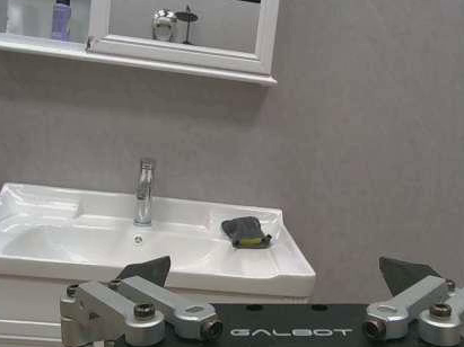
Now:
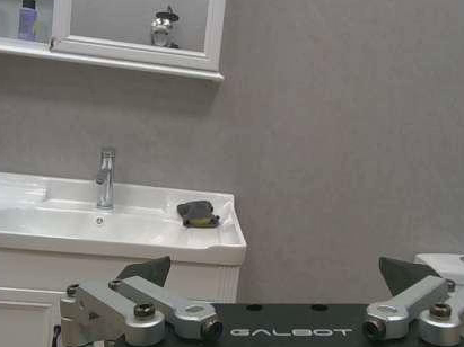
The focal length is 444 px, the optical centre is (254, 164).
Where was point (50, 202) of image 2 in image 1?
[83, 218]
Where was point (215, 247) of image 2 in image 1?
[279, 276]
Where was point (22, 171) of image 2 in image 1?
[51, 184]
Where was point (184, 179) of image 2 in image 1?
[228, 193]
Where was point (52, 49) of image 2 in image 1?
[89, 49]
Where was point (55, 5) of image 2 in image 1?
[93, 1]
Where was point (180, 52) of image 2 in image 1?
[227, 53]
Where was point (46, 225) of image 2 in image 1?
[81, 245]
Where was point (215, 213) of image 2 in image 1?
[265, 232]
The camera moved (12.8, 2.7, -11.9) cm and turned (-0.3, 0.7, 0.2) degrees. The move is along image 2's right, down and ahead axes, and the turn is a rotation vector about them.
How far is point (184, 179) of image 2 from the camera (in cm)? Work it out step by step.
Same point in image 1: (228, 193)
Lens distortion: small
With the camera's turn undone = (228, 193) rotated by (0.3, -0.7, -0.2) degrees = (223, 191)
Disparity in x = 223 − 184 = 39 px
Pixels from centre = 223 − 254 = -31 px
Depth = (focal length × move right − pixels from centre × move ahead) / disparity = (444 × 12.8 − (-31) × (-11.9)) / 39 = (5683.2 − 368.9) / 39 = 5314.3 / 39 = 136.3 cm
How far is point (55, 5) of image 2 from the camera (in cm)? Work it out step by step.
Same point in image 1: (93, 1)
Lens distortion: small
With the camera's turn undone = (93, 1) rotated by (0.3, -0.7, -0.2) degrees = (86, -2)
Disparity in x = 86 − 55 = 31 px
Pixels from centre = 86 − 254 = -168 px
Depth = (focal length × move right − pixels from centre × move ahead) / disparity = (444 × 12.8 − (-168) × (-11.9)) / 31 = (5683.2 − 1999.2) / 31 = 3684 / 31 = 118.8 cm
